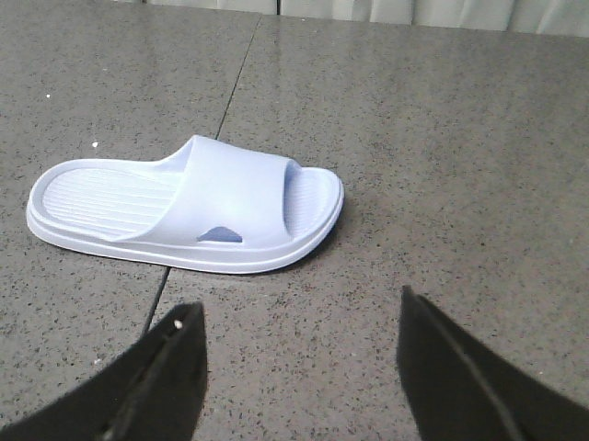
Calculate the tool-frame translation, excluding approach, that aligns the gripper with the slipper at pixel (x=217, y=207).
Left by 5.6 cm, down by 3.9 cm
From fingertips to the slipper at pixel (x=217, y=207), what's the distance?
About 21.0 cm
